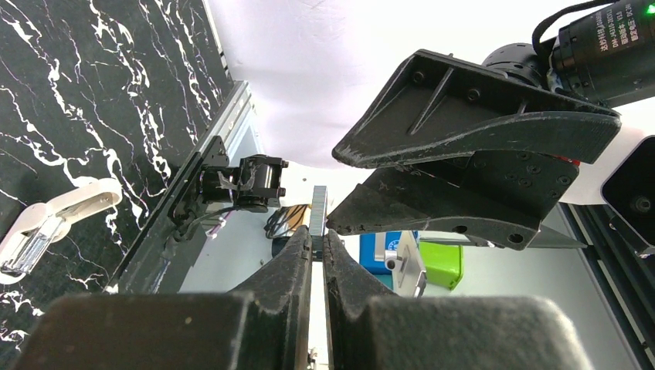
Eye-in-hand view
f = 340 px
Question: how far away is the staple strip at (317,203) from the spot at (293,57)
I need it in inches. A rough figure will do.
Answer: Best guess: 24 in.

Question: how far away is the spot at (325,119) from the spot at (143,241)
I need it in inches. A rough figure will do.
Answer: Best guess: 19 in.

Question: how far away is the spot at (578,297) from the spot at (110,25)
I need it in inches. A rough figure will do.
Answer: Best guess: 127 in.

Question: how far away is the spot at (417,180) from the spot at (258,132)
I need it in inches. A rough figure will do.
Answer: Best guess: 27 in.

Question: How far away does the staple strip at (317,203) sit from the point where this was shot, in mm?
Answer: I'd say 149 mm.

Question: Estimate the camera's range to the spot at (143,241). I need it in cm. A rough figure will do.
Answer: I'd estimate 43 cm.

